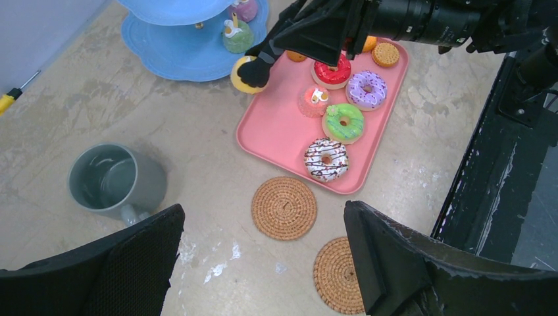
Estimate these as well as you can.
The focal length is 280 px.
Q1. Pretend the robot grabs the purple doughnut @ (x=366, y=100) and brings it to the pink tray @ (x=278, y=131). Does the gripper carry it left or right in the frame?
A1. left

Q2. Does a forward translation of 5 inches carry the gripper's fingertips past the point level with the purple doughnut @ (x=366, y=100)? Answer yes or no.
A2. no

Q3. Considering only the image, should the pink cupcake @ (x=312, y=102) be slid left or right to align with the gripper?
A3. left

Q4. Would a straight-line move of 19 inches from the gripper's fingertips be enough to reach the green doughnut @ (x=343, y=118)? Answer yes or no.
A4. yes

